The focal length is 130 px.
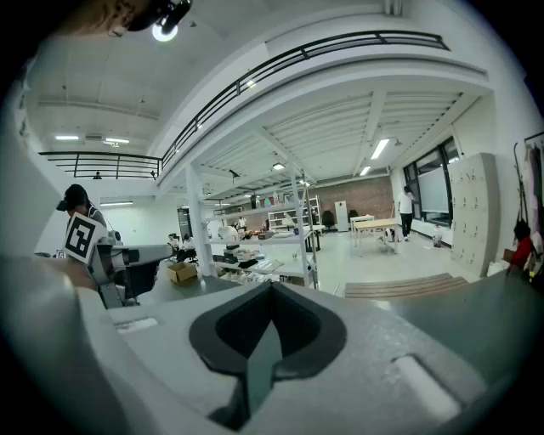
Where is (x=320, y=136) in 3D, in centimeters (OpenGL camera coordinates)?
(102.4, 179.8, -242.6)

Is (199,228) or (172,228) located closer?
(199,228)

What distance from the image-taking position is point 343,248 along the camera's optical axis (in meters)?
3.688

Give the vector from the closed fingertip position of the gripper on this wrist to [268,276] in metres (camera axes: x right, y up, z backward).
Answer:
(-0.081, -1.029, -2.192)

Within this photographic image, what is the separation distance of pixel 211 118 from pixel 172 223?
4851mm

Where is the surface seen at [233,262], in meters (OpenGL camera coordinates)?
(-0.683, -0.747, -2.116)

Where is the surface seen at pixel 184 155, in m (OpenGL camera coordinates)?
(-1.940, 1.401, -2.319)

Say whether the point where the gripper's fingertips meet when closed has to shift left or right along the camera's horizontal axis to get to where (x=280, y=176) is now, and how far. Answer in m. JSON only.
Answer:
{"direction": "right", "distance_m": 0.107}

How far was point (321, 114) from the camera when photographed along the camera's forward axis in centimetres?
173.9

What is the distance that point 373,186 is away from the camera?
16.172 feet

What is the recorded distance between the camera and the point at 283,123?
1.955 m

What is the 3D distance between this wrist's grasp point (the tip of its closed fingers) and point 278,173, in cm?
150.5

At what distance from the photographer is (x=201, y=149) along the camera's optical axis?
1.998 metres

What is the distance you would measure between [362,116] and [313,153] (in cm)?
162.6

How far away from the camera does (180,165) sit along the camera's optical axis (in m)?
2.432

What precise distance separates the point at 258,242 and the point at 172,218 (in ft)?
16.801

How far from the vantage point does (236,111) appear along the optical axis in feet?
4.991

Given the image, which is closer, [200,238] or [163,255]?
[163,255]

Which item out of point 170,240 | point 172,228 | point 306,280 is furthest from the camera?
point 172,228

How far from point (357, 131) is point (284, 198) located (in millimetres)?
2486

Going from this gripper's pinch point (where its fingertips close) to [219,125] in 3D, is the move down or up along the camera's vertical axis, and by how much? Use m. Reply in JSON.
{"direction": "up", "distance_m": 1.550}

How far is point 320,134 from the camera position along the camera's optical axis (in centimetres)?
236.6

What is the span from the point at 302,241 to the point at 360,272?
5.803ft

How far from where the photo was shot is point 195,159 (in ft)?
7.079

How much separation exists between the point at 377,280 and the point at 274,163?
3735 mm

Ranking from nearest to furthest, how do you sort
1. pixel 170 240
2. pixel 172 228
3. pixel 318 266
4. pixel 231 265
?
pixel 231 265, pixel 318 266, pixel 170 240, pixel 172 228

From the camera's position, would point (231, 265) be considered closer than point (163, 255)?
No
